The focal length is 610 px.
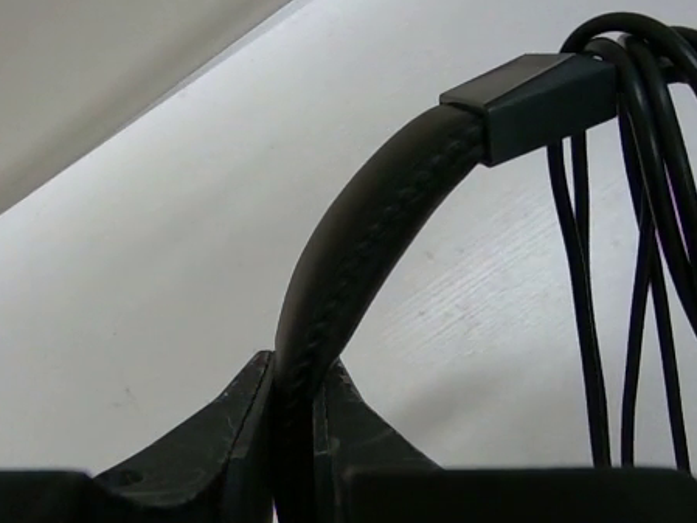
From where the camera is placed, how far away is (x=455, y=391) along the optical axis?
0.371m

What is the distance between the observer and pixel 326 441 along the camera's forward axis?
0.287 feet

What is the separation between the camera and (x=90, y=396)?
1.333 ft

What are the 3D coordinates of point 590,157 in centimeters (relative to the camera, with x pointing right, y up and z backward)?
(15.4, 6.6, -39.5)

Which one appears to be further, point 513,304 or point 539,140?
point 513,304

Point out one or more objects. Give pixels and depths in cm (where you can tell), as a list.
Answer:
- headband [359, 245]: 11.1 cm
- thin black cable [638, 308]

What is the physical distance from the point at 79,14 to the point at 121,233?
0.144 m

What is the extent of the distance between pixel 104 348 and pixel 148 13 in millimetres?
232

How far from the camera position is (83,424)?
40.2 centimetres

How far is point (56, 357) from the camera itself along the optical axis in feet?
1.371

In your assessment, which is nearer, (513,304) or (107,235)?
(513,304)

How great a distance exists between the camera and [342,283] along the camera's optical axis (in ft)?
0.365

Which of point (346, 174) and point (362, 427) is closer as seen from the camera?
point (362, 427)

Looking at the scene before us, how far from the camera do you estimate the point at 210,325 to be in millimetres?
407

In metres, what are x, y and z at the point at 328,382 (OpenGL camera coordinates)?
(-0.004, -0.023, -0.115)

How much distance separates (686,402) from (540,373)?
0.082 metres

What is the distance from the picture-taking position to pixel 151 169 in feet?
1.460

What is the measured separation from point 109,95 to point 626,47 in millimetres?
419
